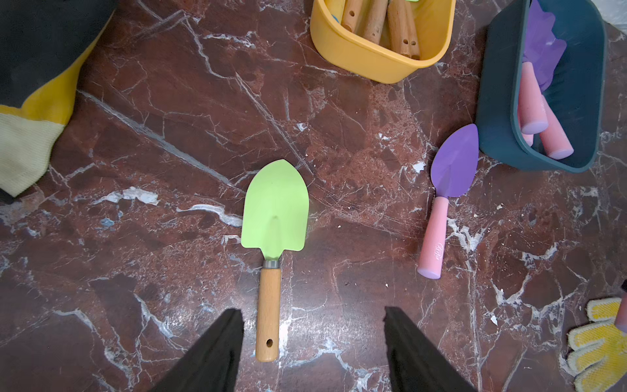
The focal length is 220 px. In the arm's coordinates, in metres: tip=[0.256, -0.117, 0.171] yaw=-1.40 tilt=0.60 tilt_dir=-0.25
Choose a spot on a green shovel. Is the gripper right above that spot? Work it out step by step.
Green shovel: at (277, 196)
Going straight down, the gripper lands at: (273, 254)
Error right in the image ≈ 0.004 m
Error up in the image ≈ 0.060 m
Image right, in the arm's axes = (cos(yaw), sin(yaw)) = (cos(-1.40), sin(-1.40)) = (0.170, -0.985)
Image up, in the arm's axes = (-sin(yaw), cos(yaw)) = (0.985, 0.170)
Move = error right × image right + error up × image up = 0.004 × (0.170, -0.985) + 0.060 × (0.985, 0.170) = (0.060, 0.006) m
New position = tip + move = (0.256, -0.117) + (0.060, 0.006) = (0.316, -0.111) m
Distance to move = √(0.060² + 0.006²) = 0.060 m
Lined up (within 0.02 m)? 0.060 ≥ 0.02, so no
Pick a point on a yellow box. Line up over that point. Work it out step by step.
Yellow box: at (345, 49)
Going straight down, the gripper lands at: (273, 254)
Error right in the image ≈ 0.071 m
Error up in the image ≈ 0.209 m
Image right, in the arm's axes = (cos(yaw), sin(yaw)) = (cos(-1.40), sin(-1.40)) = (0.170, -0.985)
Image up, in the arm's axes = (-sin(yaw), cos(yaw)) = (0.985, 0.170)
Move = error right × image right + error up × image up = 0.071 × (0.170, -0.985) + 0.209 × (0.985, 0.170) = (0.218, -0.034) m
New position = tip + move = (0.256, -0.117) + (0.218, -0.034) = (0.474, -0.151) m
Distance to move = √(0.218² + (-0.034)²) = 0.221 m
Already lined up (within 0.02 m)? 0.221 ≥ 0.02, so no
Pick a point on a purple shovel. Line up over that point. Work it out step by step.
Purple shovel: at (454, 166)
Going straight down, the gripper lands at: (273, 254)
Error right in the image ≈ 0.255 m
Error up in the image ≈ 0.104 m
Image right, in the arm's axes = (cos(yaw), sin(yaw)) = (cos(-1.40), sin(-1.40)) = (0.170, -0.985)
Image up, in the arm's axes = (-sin(yaw), cos(yaw)) = (0.985, 0.170)
Move = error right × image right + error up × image up = 0.255 × (0.170, -0.985) + 0.104 × (0.985, 0.170) = (0.146, -0.233) m
New position = tip + move = (0.256, -0.117) + (0.146, -0.233) = (0.402, -0.350) m
Distance to move = √(0.146² + (-0.233)²) = 0.275 m
Already lined up (within 0.02 m)? 0.275 ≥ 0.02, so no
